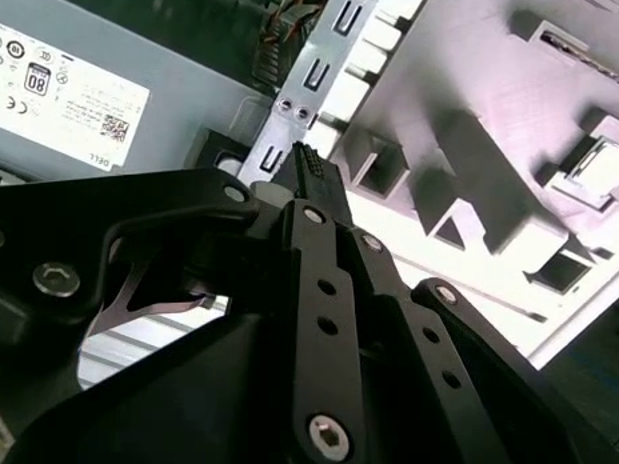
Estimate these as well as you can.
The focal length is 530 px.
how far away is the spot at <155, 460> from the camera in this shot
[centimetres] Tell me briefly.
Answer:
Seen from the camera, the spot at <155, 460> lies at a depth of 6.0 centimetres.
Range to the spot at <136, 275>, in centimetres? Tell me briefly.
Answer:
The distance from the camera to the spot at <136, 275> is 10.5 centimetres.
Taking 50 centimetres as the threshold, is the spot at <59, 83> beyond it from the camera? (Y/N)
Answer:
N
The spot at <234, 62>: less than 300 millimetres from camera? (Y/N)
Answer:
Y
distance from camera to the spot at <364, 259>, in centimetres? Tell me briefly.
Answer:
Measured from the camera, the spot at <364, 259> is 12.2 centimetres away.
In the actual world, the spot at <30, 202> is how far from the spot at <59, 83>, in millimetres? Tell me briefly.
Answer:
The estimated distance from the spot at <59, 83> to the spot at <30, 202> is 136 millimetres.
